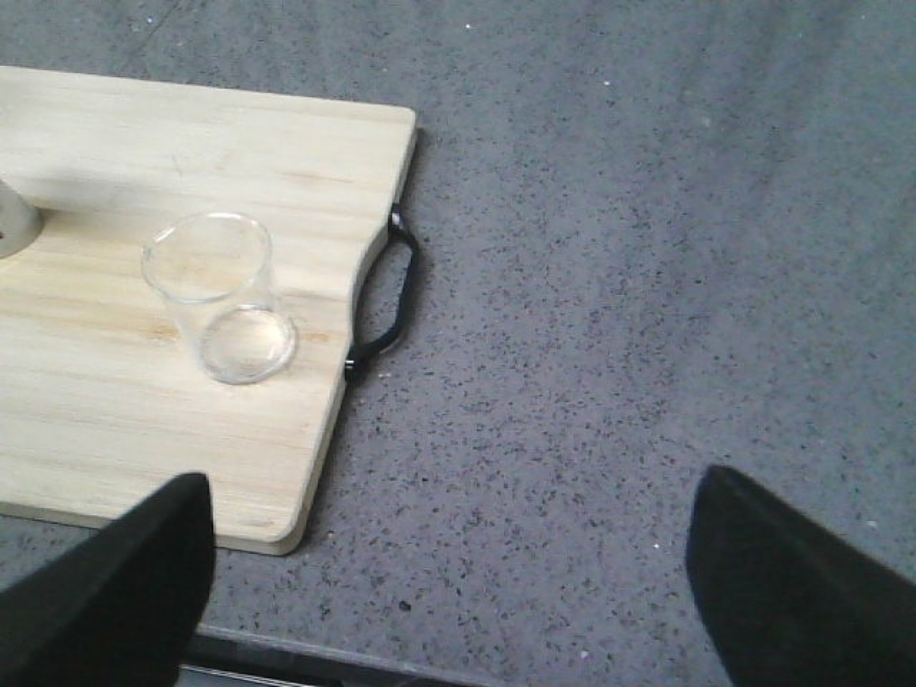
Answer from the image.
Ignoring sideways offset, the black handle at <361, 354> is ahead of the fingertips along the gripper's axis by 0.20 metres.
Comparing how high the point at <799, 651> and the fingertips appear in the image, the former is lower.
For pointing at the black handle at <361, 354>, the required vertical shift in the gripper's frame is down.
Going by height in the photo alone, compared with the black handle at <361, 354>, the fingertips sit lower.
